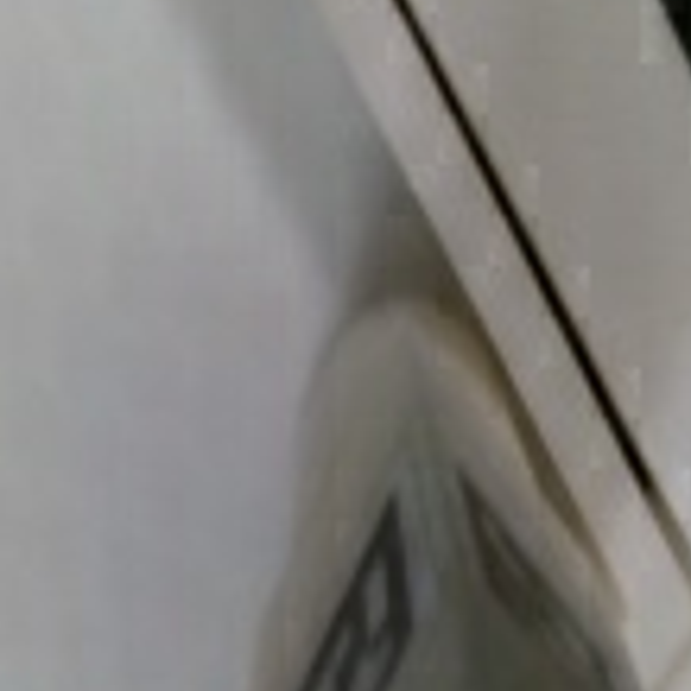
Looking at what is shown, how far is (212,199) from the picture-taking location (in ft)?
0.45

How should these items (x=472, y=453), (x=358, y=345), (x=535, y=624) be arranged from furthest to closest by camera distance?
(x=358, y=345), (x=472, y=453), (x=535, y=624)

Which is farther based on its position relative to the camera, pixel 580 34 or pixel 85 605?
pixel 85 605

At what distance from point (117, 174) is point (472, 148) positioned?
5.1cm

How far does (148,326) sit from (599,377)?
0.06 meters

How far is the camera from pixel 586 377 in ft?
0.39

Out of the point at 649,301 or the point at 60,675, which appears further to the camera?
the point at 60,675

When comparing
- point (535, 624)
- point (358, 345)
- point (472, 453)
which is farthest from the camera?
point (358, 345)

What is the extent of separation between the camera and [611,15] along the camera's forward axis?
111 mm

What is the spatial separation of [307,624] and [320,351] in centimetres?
4.1

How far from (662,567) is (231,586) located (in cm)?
6.1

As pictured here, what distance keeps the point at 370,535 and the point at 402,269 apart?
0.05m

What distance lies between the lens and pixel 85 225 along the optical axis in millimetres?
139

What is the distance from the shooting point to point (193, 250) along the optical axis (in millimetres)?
139

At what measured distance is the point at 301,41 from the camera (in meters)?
0.14

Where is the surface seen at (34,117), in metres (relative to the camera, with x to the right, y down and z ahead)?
(-0.041, -0.017, 0.137)

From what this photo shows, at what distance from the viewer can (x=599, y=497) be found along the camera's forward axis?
0.390 ft

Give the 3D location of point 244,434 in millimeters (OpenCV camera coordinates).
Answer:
(-14, 7, 142)

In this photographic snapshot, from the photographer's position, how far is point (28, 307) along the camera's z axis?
14.0cm

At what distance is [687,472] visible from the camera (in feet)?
0.39

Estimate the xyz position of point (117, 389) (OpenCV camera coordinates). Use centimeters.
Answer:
(-3.2, 0.4, 14.1)

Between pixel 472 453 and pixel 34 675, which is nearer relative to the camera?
pixel 472 453
